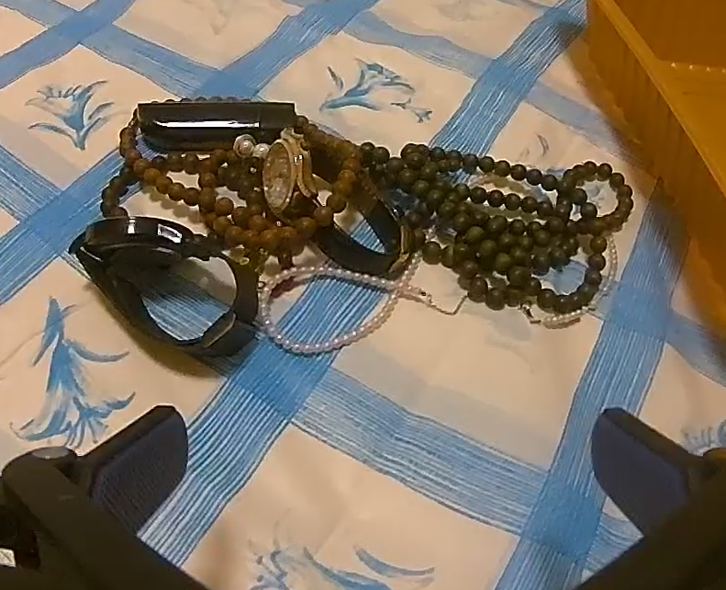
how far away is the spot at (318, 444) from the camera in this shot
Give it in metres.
0.231 metres.
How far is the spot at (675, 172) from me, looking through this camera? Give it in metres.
0.311 metres.
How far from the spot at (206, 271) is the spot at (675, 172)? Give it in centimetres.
22.7 centimetres.
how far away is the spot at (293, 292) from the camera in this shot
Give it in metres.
0.269 metres.
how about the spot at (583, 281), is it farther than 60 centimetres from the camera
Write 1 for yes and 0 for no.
0
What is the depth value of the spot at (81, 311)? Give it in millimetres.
248 millimetres.
